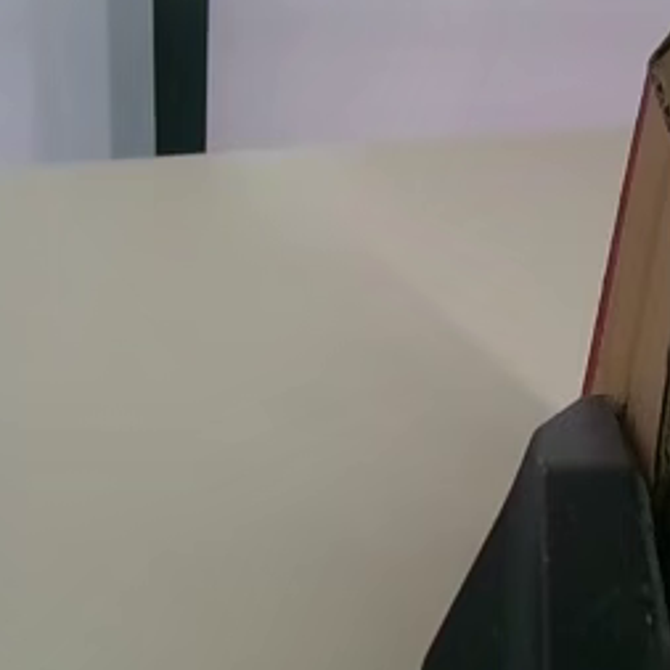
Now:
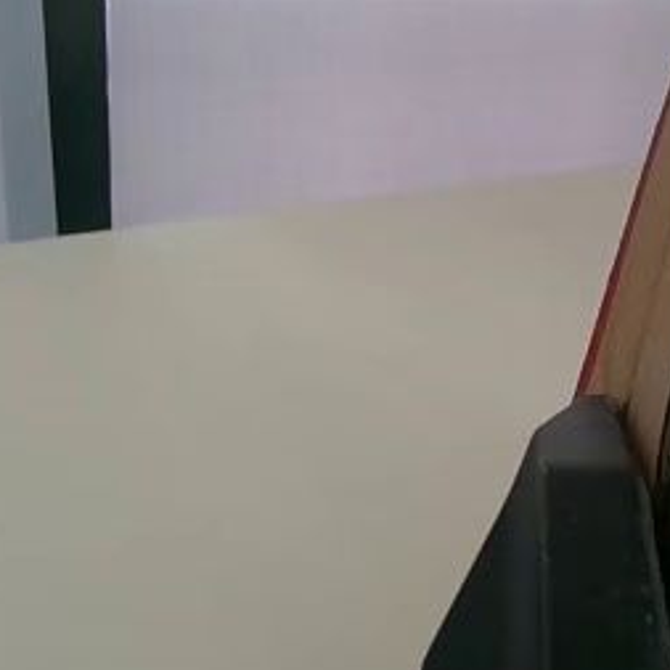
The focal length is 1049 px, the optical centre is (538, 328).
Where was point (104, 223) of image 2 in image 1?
[198, 147]
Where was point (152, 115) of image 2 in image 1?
[247, 56]
